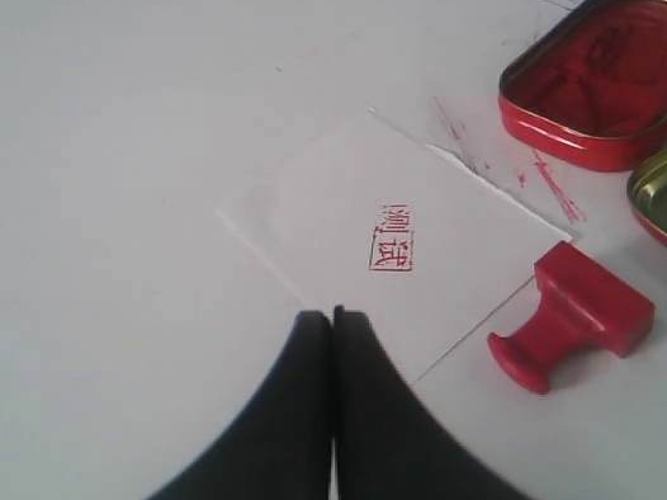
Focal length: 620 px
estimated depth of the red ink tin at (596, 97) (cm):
31.6
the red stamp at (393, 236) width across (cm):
1.8
